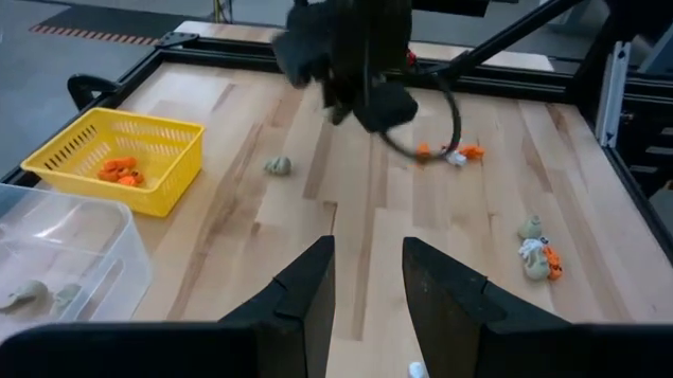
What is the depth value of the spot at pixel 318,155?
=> 46.0cm from the camera.
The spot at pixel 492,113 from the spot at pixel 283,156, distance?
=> roughly 34.0cm
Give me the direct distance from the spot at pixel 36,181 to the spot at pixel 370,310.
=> Around 41.8cm, point to point.
